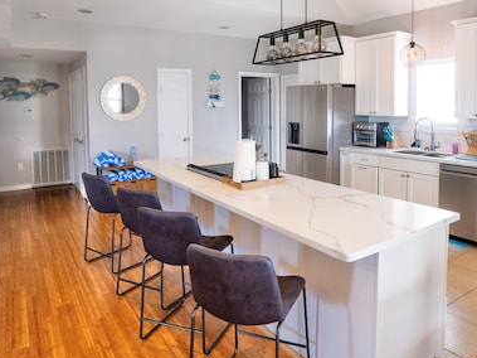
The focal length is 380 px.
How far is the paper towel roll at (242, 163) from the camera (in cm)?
272.3
